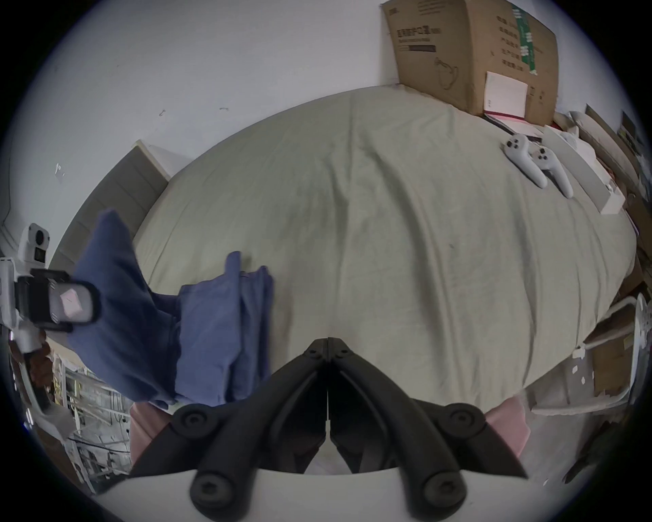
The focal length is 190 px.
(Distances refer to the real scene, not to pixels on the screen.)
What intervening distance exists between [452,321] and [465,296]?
1.18 inches

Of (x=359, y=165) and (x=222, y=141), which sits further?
(x=222, y=141)

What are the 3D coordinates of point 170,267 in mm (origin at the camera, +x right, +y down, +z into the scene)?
(-338, 14, 331)

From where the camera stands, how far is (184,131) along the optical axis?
74.4 centimetres

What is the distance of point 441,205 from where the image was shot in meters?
0.217

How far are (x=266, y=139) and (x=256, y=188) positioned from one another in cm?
31.9

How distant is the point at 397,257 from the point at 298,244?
4.90 inches

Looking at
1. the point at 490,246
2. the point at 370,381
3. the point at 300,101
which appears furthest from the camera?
the point at 300,101

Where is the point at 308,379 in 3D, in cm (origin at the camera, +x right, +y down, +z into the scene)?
(-0.7, 4.7, 6.7)

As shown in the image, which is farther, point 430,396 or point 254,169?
point 254,169

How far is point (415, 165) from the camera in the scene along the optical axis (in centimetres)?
26.9

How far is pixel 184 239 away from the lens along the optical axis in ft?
1.211

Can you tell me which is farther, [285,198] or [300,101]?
[300,101]

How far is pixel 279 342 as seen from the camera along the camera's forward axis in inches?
7.38

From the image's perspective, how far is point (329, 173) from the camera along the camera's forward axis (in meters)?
0.316

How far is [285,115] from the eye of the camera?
27.20 inches

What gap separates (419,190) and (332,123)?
1.256 feet

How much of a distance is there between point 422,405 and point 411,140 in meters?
0.419

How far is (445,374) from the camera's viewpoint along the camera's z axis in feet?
0.414

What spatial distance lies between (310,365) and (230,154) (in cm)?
77.2

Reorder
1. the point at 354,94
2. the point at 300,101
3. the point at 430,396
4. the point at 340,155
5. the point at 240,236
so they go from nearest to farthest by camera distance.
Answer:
the point at 430,396
the point at 240,236
the point at 340,155
the point at 354,94
the point at 300,101

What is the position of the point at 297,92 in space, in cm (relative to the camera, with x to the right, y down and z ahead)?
(-14.3, -85.0, 72.6)

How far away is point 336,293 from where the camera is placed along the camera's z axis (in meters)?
0.199
